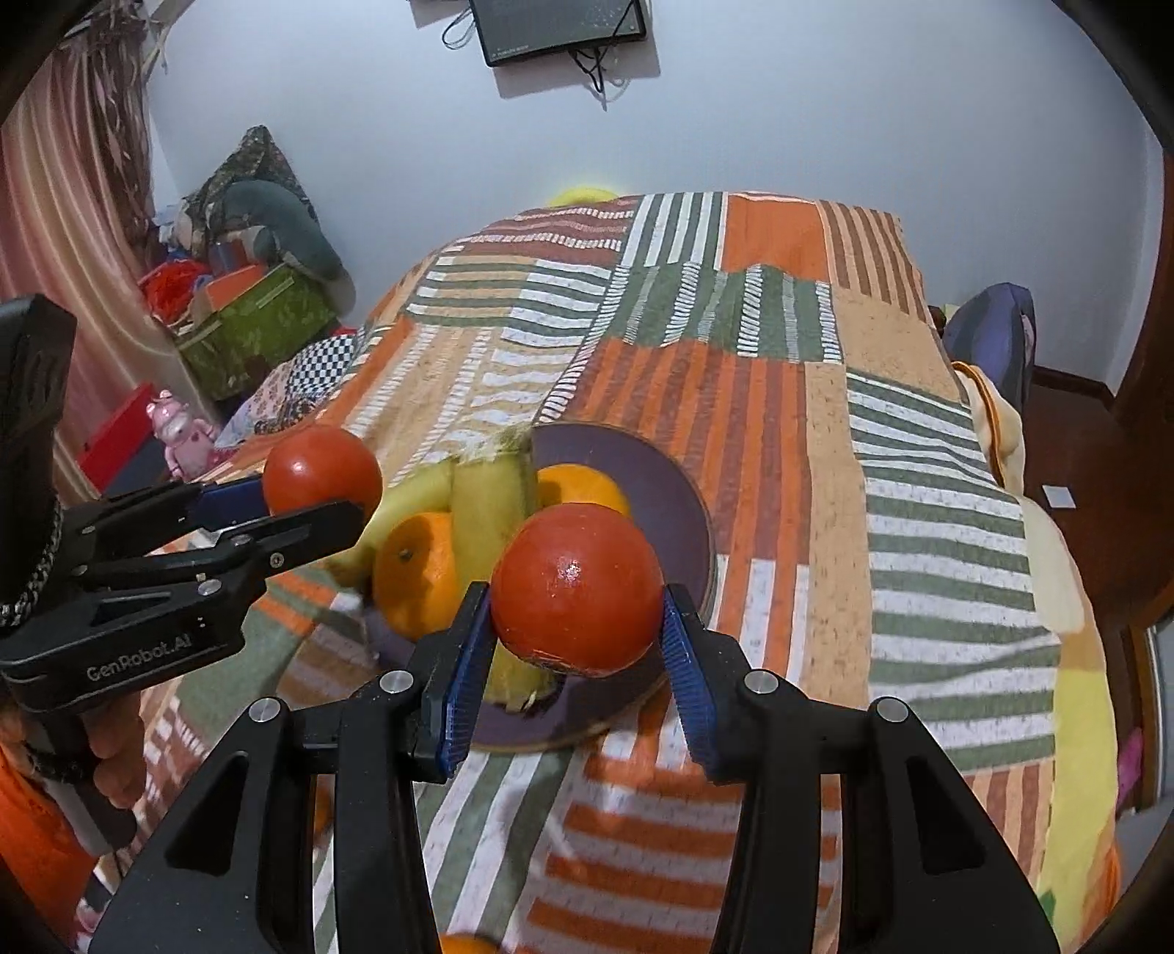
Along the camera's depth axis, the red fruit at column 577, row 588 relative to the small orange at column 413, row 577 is closer.
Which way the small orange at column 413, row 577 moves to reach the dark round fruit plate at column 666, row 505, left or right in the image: right.
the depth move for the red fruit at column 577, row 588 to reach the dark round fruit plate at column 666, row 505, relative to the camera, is farther
